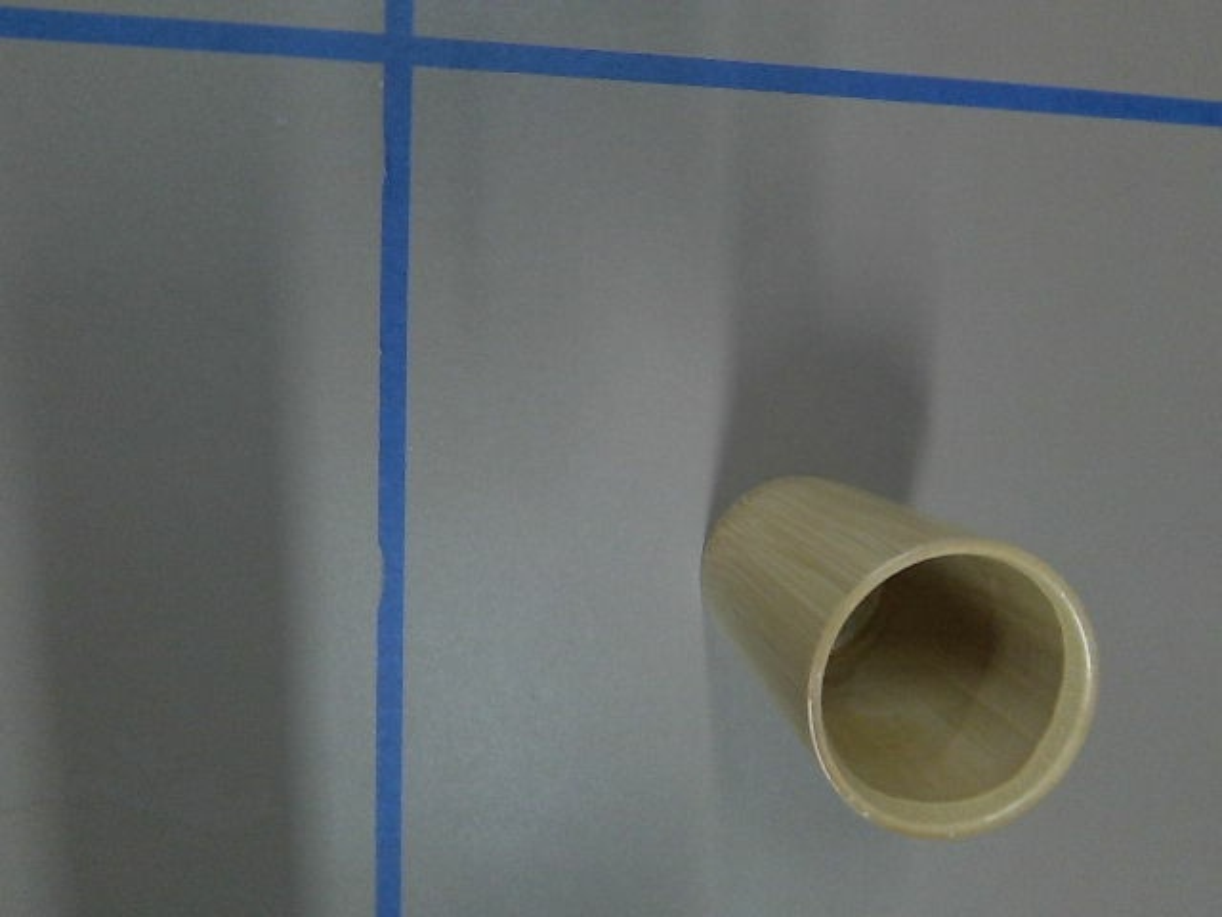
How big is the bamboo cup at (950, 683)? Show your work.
Actual size ≈ 13.6 cm
Endpoints: (805, 478), (1034, 803)
Apparent size = sqrt((1034 - 805)^2 + (803 - 478)^2) = 398 px
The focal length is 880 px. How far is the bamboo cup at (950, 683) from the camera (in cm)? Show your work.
Distance from the camera = focal length * actual size / apparent size = 880 * 13.6 / 398 = 30.1 cm
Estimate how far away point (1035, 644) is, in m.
0.261
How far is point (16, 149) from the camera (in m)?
0.305
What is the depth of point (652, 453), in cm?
34.5
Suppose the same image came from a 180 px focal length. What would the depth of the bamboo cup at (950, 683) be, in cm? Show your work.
Distance from the camera = focal length * actual size / apparent size = 180 * 13.6 / 398 = 6.2 cm
